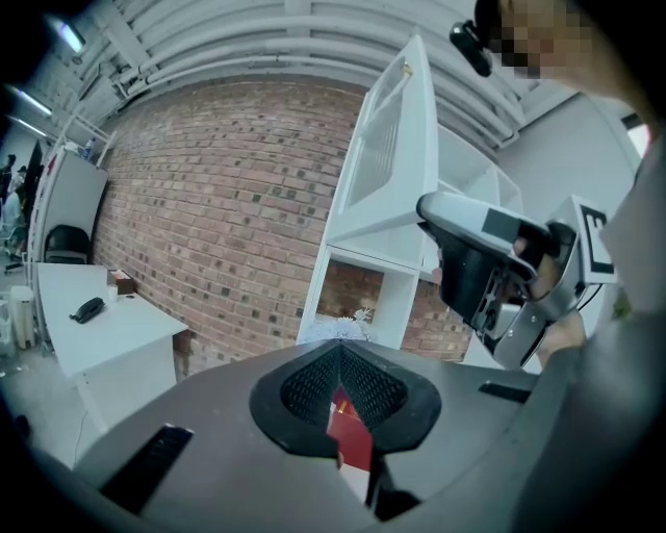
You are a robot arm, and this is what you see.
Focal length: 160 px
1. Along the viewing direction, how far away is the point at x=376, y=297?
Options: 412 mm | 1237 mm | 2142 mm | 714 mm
714 mm
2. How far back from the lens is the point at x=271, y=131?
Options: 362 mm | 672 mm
672 mm
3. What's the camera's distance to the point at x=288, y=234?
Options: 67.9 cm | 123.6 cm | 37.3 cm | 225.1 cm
67.9 cm
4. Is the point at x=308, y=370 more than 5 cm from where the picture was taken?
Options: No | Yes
Yes
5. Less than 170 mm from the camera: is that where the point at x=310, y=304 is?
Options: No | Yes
No
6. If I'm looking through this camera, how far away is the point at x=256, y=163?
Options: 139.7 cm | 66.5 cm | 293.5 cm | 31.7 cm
66.5 cm
